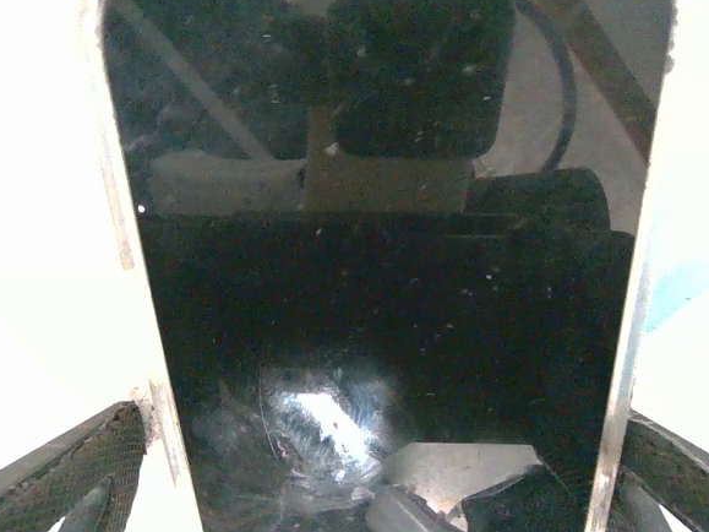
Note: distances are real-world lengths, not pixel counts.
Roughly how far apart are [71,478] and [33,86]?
0.063 m

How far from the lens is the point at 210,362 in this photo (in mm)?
92

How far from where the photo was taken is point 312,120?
7.5 cm

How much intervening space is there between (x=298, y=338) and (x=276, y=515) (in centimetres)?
4.4

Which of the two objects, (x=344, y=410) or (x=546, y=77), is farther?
(x=344, y=410)

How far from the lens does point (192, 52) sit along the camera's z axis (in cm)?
7.3

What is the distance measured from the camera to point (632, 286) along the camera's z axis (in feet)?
0.268

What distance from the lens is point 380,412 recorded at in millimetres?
94

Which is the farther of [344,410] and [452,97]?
[344,410]

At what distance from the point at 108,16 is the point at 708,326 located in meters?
0.121

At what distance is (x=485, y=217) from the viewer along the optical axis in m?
0.079

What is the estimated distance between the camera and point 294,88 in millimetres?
74

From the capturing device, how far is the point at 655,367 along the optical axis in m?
0.096

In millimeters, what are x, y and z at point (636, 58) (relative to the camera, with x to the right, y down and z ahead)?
(41, -31, 69)

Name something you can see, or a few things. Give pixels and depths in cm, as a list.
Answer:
- phone (383, 272): 8.4 cm

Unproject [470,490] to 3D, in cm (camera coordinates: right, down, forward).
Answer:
(2.4, 4.7, 9.9)

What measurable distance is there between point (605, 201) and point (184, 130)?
7.0cm

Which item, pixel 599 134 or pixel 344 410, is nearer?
pixel 599 134
